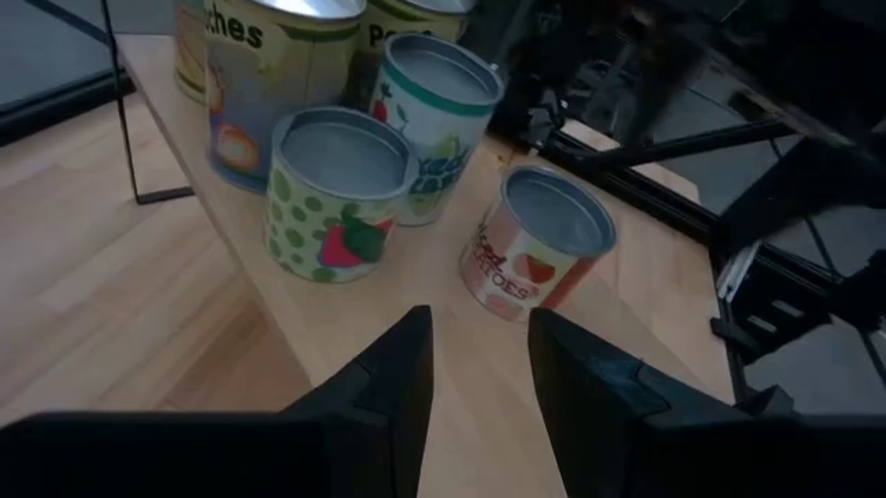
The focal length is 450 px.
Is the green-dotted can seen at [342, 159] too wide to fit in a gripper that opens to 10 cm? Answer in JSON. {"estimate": false}
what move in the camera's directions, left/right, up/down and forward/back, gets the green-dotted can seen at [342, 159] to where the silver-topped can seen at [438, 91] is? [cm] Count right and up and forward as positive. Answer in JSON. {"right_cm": 4, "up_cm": 4, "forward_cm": 2}
